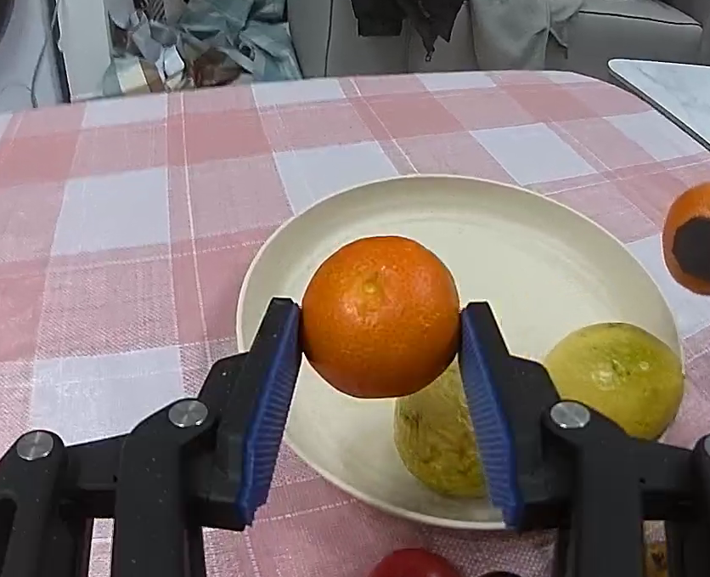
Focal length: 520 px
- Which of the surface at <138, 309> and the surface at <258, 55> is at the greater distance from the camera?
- The surface at <258, 55> is farther.
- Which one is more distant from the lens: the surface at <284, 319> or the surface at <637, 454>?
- The surface at <284, 319>.
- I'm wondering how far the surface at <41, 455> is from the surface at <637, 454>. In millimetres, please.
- Close to 93 mm.
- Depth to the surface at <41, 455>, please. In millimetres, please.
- It's 70 mm away.
